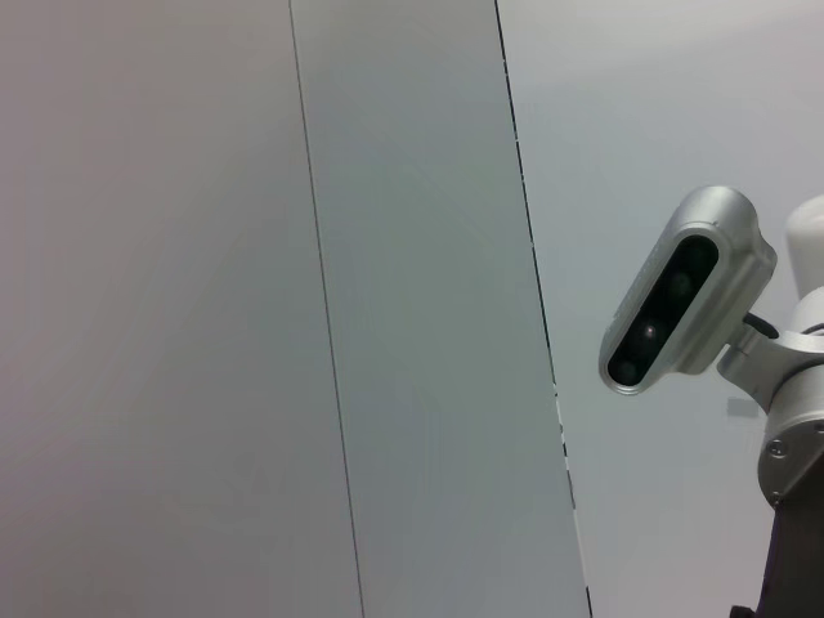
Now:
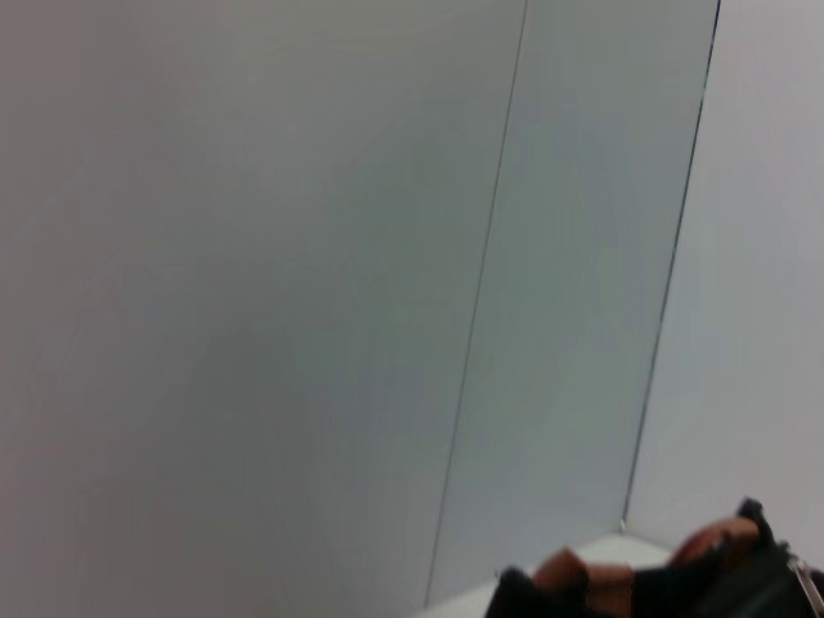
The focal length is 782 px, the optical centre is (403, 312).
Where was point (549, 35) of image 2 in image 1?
[339, 172]
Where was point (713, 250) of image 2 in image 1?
[585, 333]
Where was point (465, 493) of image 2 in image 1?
out of view
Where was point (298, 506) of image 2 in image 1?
out of view
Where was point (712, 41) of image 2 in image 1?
[515, 139]
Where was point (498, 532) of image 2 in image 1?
out of view
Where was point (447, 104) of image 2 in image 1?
[241, 267]
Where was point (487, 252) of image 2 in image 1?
[339, 408]
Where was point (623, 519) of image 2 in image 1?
out of view
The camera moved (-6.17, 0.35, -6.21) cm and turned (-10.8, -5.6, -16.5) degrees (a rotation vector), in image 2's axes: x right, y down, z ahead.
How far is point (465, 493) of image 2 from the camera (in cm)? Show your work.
Match in image 1: out of view, so can't triangulate
Depth by eye ≈ 67.1 cm
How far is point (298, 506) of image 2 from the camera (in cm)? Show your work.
Match in image 1: out of view, so can't triangulate
Depth by eye ≈ 51.9 cm
